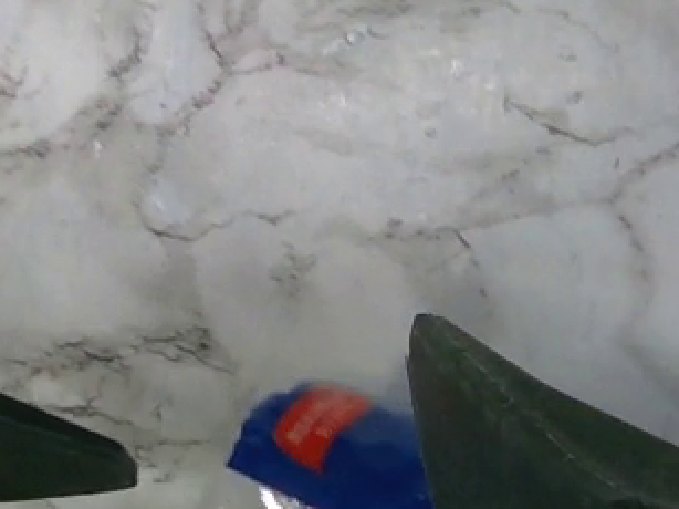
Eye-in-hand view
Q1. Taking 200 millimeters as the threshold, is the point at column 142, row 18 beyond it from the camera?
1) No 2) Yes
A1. 2) Yes

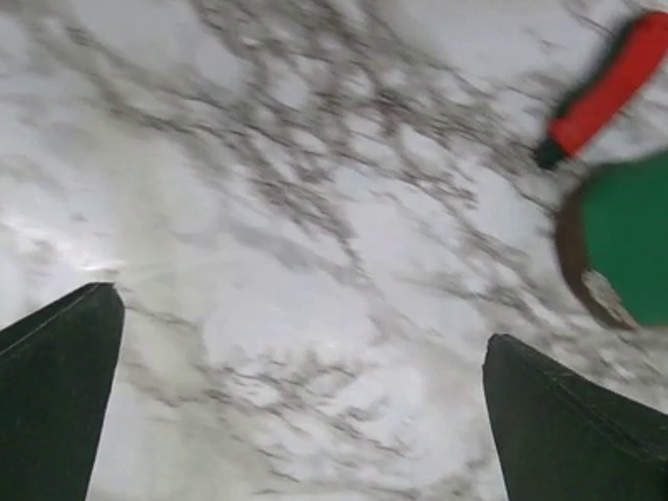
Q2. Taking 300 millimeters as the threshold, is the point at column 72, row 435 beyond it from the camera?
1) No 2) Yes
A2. 1) No

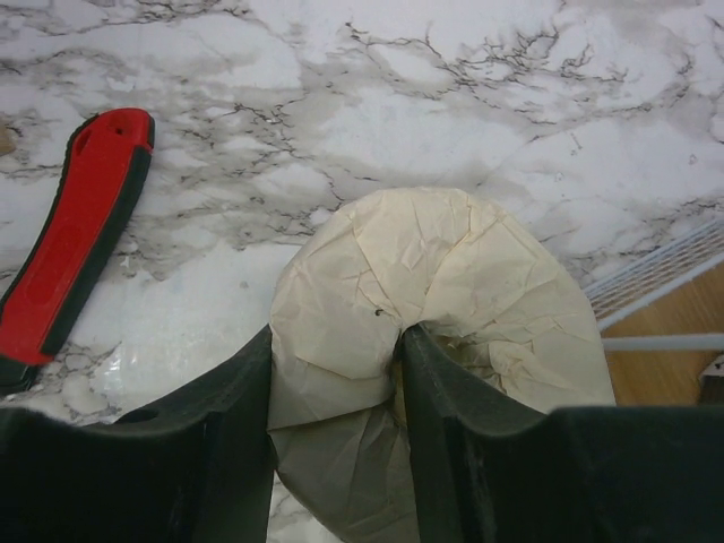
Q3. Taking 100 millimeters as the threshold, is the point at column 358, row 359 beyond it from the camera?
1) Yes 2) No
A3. 1) Yes

